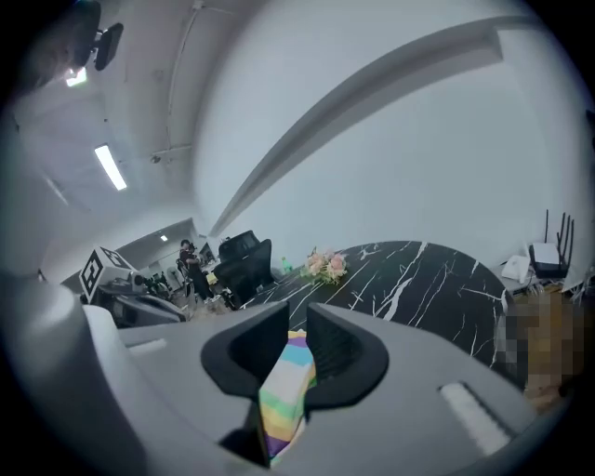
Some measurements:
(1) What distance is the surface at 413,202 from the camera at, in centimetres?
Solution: 62.3
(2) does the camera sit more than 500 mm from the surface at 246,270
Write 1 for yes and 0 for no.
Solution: 1
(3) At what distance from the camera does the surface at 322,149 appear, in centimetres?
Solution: 83.3
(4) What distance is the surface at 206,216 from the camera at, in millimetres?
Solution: 2721
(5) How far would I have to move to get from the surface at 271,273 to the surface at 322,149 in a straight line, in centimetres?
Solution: 118.0
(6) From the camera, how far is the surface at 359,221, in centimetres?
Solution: 86.9
